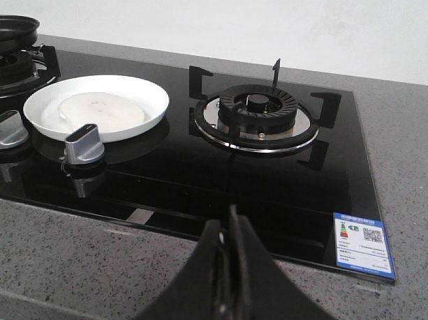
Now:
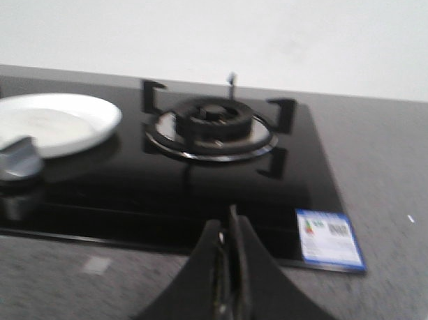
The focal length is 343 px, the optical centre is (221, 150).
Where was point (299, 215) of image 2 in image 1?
[336, 217]
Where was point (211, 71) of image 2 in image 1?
[257, 51]
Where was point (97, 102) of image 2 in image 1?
[148, 86]
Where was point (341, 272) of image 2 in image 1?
[371, 278]
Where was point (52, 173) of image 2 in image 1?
[110, 158]
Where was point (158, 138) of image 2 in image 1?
[204, 126]
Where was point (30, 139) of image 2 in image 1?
[92, 126]
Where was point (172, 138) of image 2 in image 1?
[218, 127]
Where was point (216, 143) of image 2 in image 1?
[259, 135]
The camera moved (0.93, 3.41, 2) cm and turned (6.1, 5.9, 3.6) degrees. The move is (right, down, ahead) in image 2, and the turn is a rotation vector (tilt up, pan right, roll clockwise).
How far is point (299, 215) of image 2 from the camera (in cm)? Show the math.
Same point in image 1: (336, 217)
Lens distortion: small
Corrected for the turn = (336, 217) rotated by (-6.1, -5.9, -3.6) degrees = (305, 247)
Parallax in y = 247 − 215 = 32 px
Pixels from centre = 247 − 150 = 97 px
Depth = (focal length × move down − pixels from centre × move ahead) / parallax = (343 × 3.41 − 97 × 2) / 32 = (1169.63 − 194) / 32 = 975.63 / 32 = 30.5 cm
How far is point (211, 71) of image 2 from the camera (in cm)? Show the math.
Same point in image 1: (257, 51)
Lens distortion: small
Corrected for the turn = (257, 51) rotated by (-6.1, -5.9, -3.6) degrees = (216, 89)
Parallax in y = 89 − 71 = 18 px
Pixels from centre = 89 − 150 = -61 px
Depth = (focal length × move down − pixels from centre × move ahead) / parallax = (343 × 3.41 − (-61) × 2) / 18 = (1169.63 − (-122)) / 18 = 1291.63 / 18 = 71.8 cm
